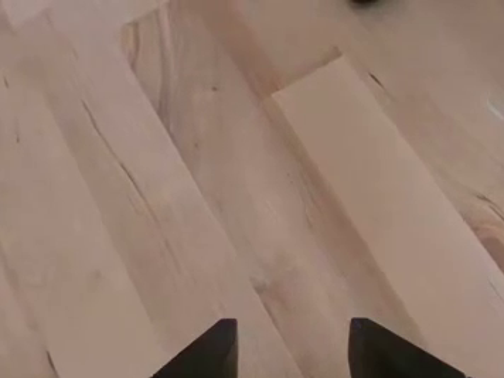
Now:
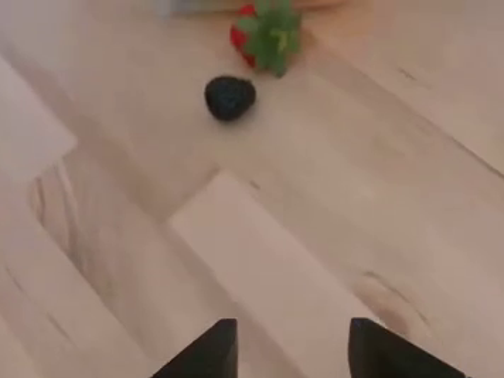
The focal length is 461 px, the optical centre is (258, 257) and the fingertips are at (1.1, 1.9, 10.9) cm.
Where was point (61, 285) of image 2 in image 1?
[143, 137]
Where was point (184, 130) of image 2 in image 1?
[311, 7]
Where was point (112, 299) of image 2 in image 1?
[196, 160]
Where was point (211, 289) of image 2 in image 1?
[307, 177]
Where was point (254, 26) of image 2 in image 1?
out of view
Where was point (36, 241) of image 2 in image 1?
[123, 87]
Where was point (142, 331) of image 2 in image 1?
[223, 203]
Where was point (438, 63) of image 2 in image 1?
out of view
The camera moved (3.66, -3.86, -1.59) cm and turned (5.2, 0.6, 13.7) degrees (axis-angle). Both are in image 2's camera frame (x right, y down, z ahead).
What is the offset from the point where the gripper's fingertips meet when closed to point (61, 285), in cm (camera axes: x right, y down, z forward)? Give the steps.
Match in image 1: (143, 137)
Lens distortion: small
Without the rotation = (143, 137) rotated by (-5.2, -0.6, -13.7) degrees = (120, 211)
Shift in y = 211 - 285 = -74 px
Pixels from centre = 211 - 257 = -46 px
Depth = (focal length * move down - pixels from centre * move ahead) / shift = (461 * (-3.86) - (-46) * (-1.59)) / (-74) = (-1779.46 - 73.14) / (-74) = -1852.6 / (-74) = 25.0 cm
Right of the camera = (x - centre x) * depth / focal length = (61 - 258) * 25.0 / 461 = -10.7 cm
Down from the camera = (y - centre y) * depth / focal length = (285 - 257) * 25.0 / 461 = 1.5 cm
From the fingertips = (right, down, depth) - fingertips = (-10.7, 1.5, 25.0) - (1.1, 1.9, 10.9) = (-11.8, -0.4, 14.1) cm
If I closed now, would that point be between the fingertips? no
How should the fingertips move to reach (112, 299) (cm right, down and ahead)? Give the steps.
Match in image 1: (196, 160)
Lens distortion: small
Without the rotation = (196, 160) rotated by (-5.2, -0.6, -13.7) degrees = (176, 220)
Shift in y = 220 - 299 = -79 px
Pixels from centre = 220 - 257 = -37 px
Depth = (focal length * move down - pixels from centre * move ahead) / shift = (461 * (-3.86) - (-37) * (-1.59)) / (-79) = (-1779.46 - 58.83) / (-79) = -1838.29 / (-79) = 23.3 cm
Right of the camera = (x - centre x) * depth / focal length = (112 - 258) * 23.3 / 461 = -7.4 cm
Down from the camera = (y - centre y) * depth / focal length = (299 - 257) * 23.3 / 461 = 2.1 cm
From the fingertips = (right, down, depth) - fingertips = (-7.4, 2.1, 23.3) - (1.1, 1.9, 10.9) = (-8.5, 0.2, 12.4) cm
If I closed now, would that point be between the fingertips? no
